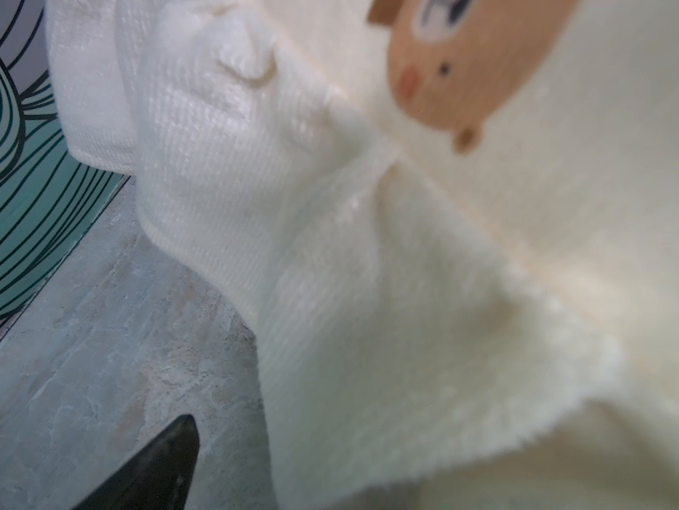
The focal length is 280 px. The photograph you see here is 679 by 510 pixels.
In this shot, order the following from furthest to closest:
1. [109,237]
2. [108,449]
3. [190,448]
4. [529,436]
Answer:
[109,237] > [108,449] > [190,448] > [529,436]

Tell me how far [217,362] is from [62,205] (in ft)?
0.750

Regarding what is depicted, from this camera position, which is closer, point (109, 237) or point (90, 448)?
point (90, 448)

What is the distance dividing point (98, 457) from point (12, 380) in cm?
7.6

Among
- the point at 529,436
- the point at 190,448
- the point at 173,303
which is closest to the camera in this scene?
the point at 529,436

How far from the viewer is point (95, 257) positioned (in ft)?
0.689

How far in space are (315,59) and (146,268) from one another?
0.647ft

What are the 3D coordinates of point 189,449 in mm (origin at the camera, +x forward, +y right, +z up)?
(87, -46, -56)

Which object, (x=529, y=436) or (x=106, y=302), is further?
(x=106, y=302)

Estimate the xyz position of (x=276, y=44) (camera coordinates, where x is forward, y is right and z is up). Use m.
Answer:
(0.068, -0.015, 0.047)

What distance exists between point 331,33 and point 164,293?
18.7 cm

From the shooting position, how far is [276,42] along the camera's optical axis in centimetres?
6.8

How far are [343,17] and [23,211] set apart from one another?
312 millimetres

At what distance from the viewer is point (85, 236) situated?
220mm

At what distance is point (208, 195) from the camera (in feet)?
0.290

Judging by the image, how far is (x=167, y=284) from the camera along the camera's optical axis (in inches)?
7.69

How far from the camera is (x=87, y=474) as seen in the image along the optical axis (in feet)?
0.457

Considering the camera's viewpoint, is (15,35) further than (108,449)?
Yes

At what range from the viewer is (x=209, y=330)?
17.6 centimetres

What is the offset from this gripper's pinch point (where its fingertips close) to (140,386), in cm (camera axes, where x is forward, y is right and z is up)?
(6.5, -11.3, -1.8)

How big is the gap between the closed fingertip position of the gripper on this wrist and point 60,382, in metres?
0.175

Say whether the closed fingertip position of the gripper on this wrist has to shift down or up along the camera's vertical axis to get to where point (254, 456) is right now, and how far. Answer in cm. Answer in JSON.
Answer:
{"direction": "down", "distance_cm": 4.2}

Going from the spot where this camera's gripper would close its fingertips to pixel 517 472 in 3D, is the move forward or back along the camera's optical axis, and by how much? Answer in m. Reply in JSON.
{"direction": "back", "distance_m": 0.047}

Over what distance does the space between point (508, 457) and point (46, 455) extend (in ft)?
0.694

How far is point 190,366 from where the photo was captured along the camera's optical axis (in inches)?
6.48

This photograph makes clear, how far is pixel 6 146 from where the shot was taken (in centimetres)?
22.1

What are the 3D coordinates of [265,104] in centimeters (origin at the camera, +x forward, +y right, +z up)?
(7.2, -1.9, 3.5)
